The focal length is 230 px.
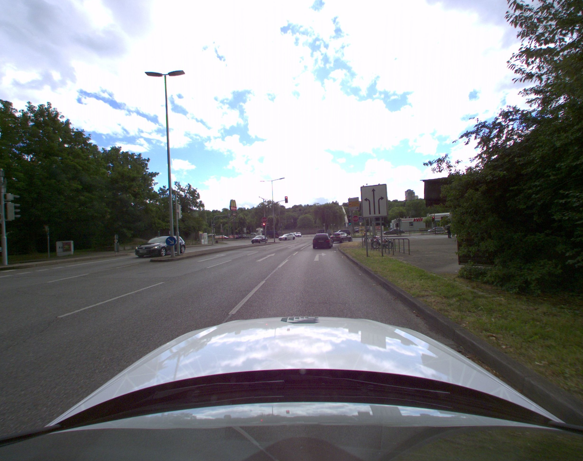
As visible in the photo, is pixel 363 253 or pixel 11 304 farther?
pixel 363 253

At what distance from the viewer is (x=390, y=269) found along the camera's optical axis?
24.7 ft

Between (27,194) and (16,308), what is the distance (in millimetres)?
23238

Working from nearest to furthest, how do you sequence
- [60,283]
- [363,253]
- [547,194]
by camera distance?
[547,194] → [60,283] → [363,253]

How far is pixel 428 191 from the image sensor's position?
24.4 feet

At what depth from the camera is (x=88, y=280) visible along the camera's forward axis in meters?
8.49

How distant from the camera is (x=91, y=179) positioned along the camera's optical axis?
24617 mm

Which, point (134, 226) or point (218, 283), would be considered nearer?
point (218, 283)

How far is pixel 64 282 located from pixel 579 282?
13732mm

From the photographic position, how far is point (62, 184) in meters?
21.7

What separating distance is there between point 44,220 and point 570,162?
32590 mm

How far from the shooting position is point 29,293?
21.6 ft

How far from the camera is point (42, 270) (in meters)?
11.0

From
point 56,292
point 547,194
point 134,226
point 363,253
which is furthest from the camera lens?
point 134,226

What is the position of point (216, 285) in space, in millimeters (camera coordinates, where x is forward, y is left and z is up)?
(6809, 2198, -1583)

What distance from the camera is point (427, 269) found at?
24.7 ft

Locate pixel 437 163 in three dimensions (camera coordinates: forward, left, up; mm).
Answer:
(5840, -3763, 1697)

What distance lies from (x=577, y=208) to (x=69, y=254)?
112 ft

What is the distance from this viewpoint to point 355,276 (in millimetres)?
7627

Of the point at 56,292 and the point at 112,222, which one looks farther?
the point at 112,222

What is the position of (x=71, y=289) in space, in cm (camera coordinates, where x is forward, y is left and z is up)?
(699, 651, -171)

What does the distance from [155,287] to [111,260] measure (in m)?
11.4

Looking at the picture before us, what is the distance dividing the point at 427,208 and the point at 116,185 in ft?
103
